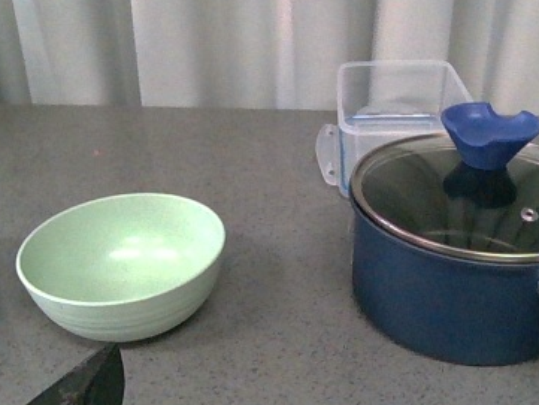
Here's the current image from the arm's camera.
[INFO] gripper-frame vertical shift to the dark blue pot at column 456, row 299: down: 14 cm
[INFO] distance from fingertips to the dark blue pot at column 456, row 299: 26 cm
